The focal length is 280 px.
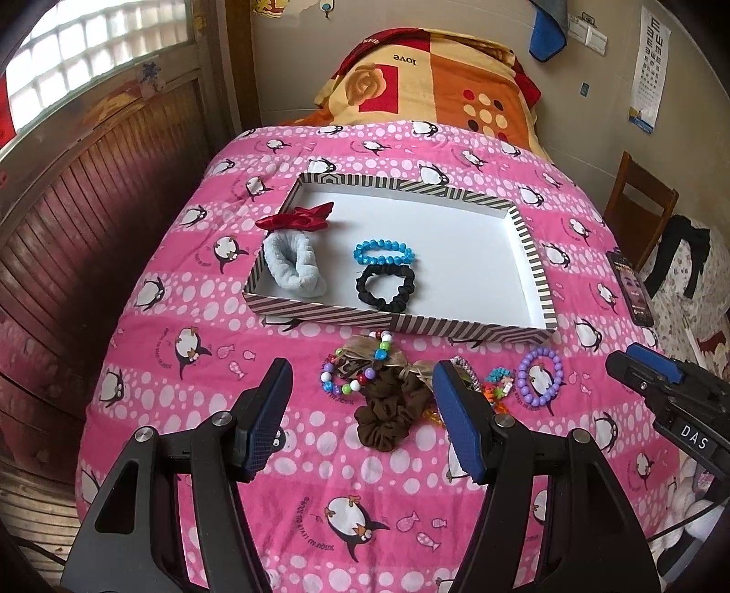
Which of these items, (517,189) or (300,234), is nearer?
(300,234)

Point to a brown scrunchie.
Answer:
(387, 410)

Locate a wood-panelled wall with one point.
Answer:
(91,205)

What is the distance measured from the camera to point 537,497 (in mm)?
179

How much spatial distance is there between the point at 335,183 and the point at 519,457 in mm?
408

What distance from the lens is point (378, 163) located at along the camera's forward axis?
1.472ft

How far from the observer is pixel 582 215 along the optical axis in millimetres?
415

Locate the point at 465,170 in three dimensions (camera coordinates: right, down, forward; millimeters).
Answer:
(190, -233, 450)

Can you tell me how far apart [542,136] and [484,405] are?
0.984 metres

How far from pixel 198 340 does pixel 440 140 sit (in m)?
0.532

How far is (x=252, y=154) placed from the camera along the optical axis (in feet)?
1.491

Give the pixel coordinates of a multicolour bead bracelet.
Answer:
[348, 372]

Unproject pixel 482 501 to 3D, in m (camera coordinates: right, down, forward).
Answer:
(0.108, 0.179, 0.185)

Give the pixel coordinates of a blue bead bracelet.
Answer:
[383, 253]

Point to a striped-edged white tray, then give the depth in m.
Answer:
[530, 255], 0.322 m

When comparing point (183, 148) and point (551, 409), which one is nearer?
point (551, 409)

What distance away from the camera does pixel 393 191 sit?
395mm

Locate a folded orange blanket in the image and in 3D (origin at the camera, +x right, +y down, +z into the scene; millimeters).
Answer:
(429, 81), at (159, -506, 498)

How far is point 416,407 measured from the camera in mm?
220

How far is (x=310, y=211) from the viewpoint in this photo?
1.096 ft

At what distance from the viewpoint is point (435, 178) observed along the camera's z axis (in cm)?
44.1

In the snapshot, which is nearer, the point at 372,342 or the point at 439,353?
the point at 372,342

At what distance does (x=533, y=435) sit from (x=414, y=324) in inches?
7.58
